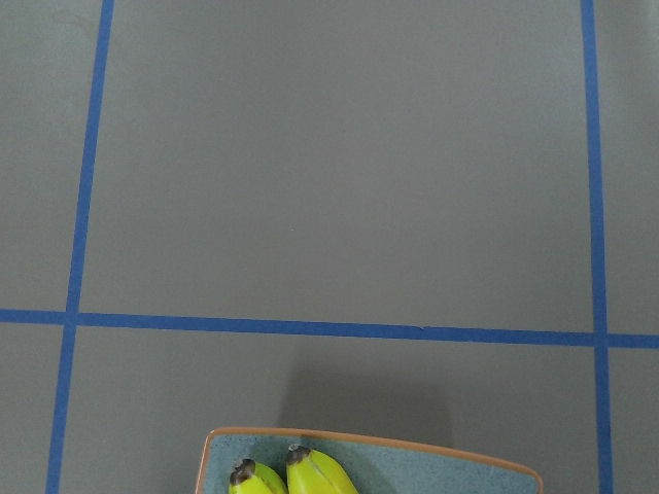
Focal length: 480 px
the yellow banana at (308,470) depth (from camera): 28 cm
